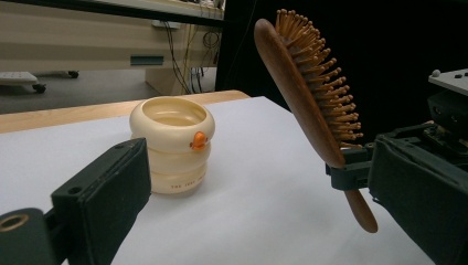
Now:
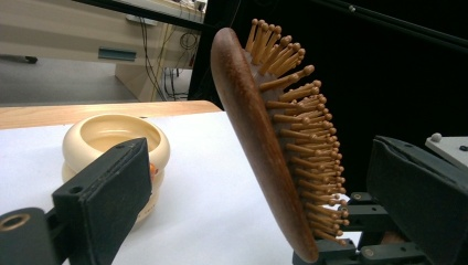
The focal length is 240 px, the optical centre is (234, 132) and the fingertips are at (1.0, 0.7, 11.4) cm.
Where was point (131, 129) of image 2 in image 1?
[180, 110]
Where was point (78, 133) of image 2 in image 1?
[142, 112]
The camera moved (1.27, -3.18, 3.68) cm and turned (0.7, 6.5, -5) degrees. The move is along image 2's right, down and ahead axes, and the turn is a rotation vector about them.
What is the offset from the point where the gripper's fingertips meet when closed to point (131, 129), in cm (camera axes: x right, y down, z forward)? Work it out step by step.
Match in image 1: (180, 110)
Lens distortion: small
Without the rotation = (180, 110) rotated by (-0.7, -6.5, 5) degrees = (153, 106)
Parallax in y = 106 - 129 = -23 px
Pixels from centre = 106 - 132 = -26 px
Depth = (focal length × move down - pixels from centre × move ahead) / parallax = (240 × (-3.18) - (-26) × 3.68) / (-23) = (-763.2 - (-95.68)) / (-23) = -667.52 / (-23) = 29.0 cm
Right of the camera = (x - centre x) × depth / focal length = (131 - 234) × 29.0 / 240 = -12.4 cm
Down from the camera = (y - centre y) × depth / focal length = (129 - 132) × 29.0 / 240 = -0.4 cm
Offset = (right, down, depth) - fingertips = (-12.4, -0.4, 29.0) - (1.0, 0.7, 11.4) = (-13.4, -1.1, 17.6) cm
Between the fingers? no
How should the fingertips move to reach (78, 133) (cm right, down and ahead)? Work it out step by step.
Match in image 1: (142, 112)
Lens distortion: small
Without the rotation = (142, 112) rotated by (-0.7, -6.5, 5) degrees = (111, 104)
Parallax in x = 111 - 78 = 33 px
Pixels from centre = 111 - 234 = -123 px
Depth = (focal length × move right - pixels from centre × move ahead) / parallax = (240 × 1.27 - (-123) × 3.68) / 33 = (304.8 - (-452.64)) / 33 = 757.44 / 33 = 23.0 cm
Right of the camera = (x - centre x) × depth / focal length = (78 - 234) × 23.0 / 240 = -14.9 cm
Down from the camera = (y - centre y) × depth / focal length = (133 - 132) × 23.0 / 240 = 0.1 cm
Offset = (right, down, depth) - fingertips = (-14.9, 0.1, 23.0) - (1.0, 0.7, 11.4) = (-15.9, -0.6, 11.6) cm
Between the fingers? no
